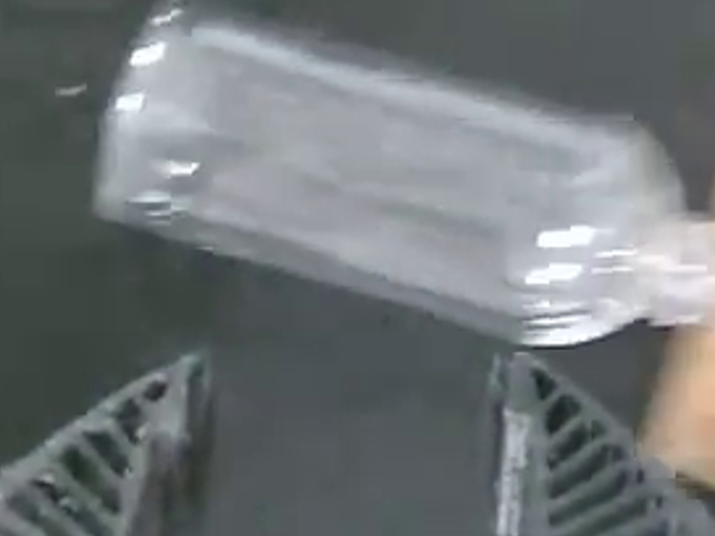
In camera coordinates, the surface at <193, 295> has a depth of 220 millimetres.
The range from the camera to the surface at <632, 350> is 225 millimetres.
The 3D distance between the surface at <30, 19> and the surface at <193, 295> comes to 65 millimetres.
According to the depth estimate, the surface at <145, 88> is 228 millimetres from the camera.
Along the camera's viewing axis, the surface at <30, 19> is 232 millimetres out.
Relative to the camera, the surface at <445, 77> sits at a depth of 234 millimetres.
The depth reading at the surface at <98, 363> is 216 millimetres.
